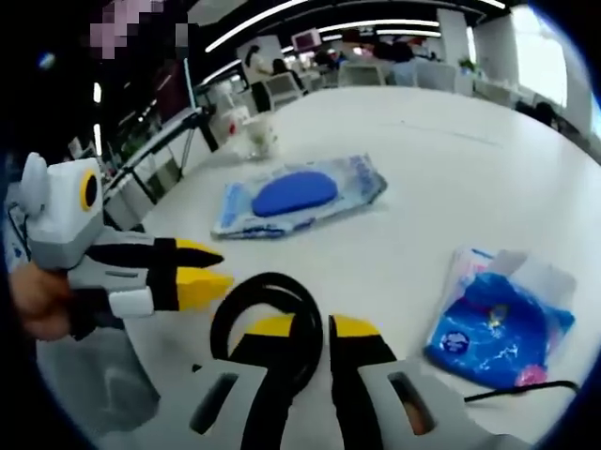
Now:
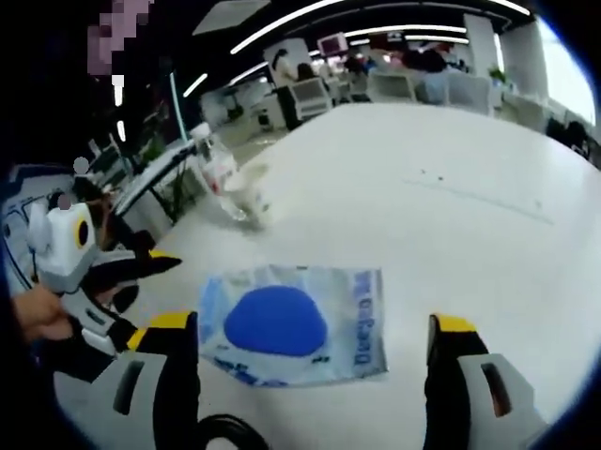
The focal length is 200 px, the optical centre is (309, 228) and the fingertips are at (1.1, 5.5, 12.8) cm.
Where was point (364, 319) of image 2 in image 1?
[362, 170]
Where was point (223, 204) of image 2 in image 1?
[235, 147]
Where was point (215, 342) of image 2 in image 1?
[242, 219]
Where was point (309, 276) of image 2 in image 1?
[316, 165]
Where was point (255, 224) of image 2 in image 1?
[265, 154]
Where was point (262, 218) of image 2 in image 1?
[272, 148]
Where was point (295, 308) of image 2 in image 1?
[310, 179]
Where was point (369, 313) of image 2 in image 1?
[364, 167]
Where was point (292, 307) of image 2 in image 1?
[308, 179]
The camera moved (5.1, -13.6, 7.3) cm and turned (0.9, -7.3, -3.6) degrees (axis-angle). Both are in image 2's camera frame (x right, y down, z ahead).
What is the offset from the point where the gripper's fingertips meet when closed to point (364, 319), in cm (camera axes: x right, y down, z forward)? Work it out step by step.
Same point in image 1: (362, 170)
Lens distortion: too large to triangulate
Depth by eye ~ 14.8 cm
Right of the camera ~ 4.5 cm
Down from the camera ~ 7.5 cm
Offset = (right, down, depth) - fingertips = (4.5, 7.5, 14.8) - (1.1, 5.5, 12.8) = (3.4, 2.0, 2.0) cm
If I closed now, would that point be between the fingertips? no
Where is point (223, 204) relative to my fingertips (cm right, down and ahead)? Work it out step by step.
Same point in image 1: (235, 147)
Lens distortion: too large to triangulate
Depth by eye ~ 31.2 cm
Right of the camera ~ -14.6 cm
Down from the camera ~ -4.0 cm
Offset = (right, down, depth) - fingertips = (-14.6, -4.0, 31.2) - (1.1, 5.5, 12.8) = (-15.7, -9.5, 18.4) cm
If I closed now, would that point be between the fingertips? no
